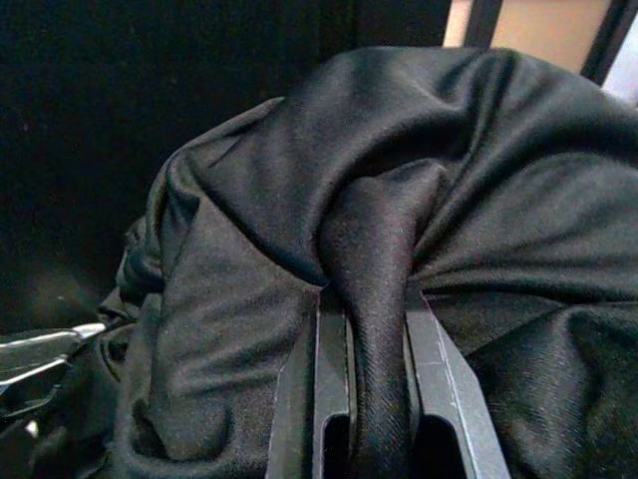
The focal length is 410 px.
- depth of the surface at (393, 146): 10.5cm.
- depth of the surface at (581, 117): 10.9cm.
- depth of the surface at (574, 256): 10.2cm.
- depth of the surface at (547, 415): 7.8cm.
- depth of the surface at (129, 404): 12.1cm.
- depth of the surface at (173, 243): 14.4cm.
